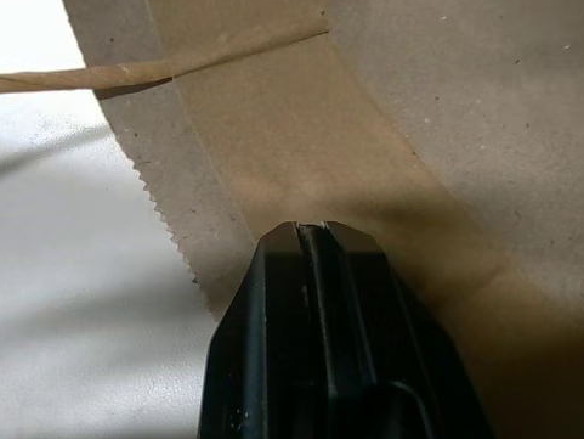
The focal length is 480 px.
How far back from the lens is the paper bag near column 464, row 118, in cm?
10.4cm
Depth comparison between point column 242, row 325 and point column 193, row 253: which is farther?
point column 193, row 253
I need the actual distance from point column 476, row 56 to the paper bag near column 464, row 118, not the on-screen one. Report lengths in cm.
1.4cm
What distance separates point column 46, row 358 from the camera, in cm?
9.9cm
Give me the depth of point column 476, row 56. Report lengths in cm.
10.5cm
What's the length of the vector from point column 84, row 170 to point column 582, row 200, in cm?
10.8cm
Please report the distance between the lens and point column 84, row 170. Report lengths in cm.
11.3cm
